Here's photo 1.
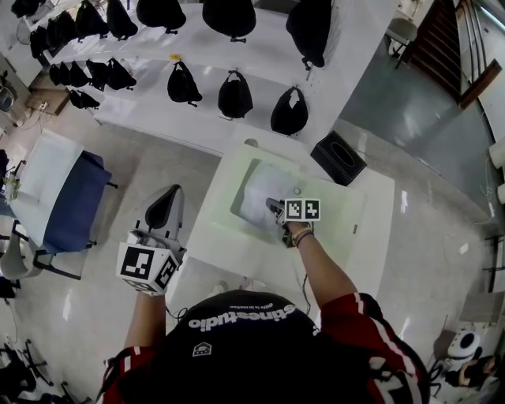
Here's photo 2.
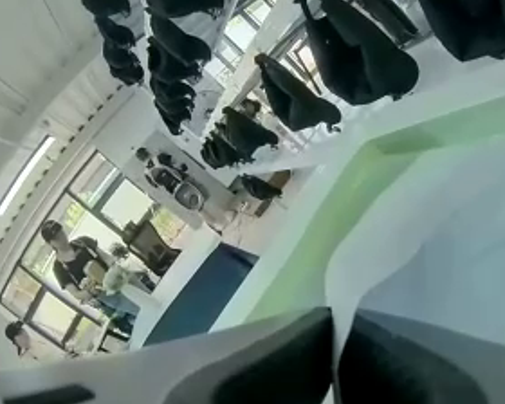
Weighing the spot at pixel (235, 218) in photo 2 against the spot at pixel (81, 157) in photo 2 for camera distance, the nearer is the spot at pixel (235, 218) in photo 2.
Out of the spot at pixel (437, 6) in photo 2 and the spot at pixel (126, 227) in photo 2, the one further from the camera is the spot at pixel (126, 227) in photo 2.
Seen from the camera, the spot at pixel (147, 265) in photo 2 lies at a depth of 334 centimeters.
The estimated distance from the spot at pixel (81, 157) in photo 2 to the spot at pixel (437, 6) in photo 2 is 544 centimeters.
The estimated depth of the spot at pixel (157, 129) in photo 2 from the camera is 454 centimeters.
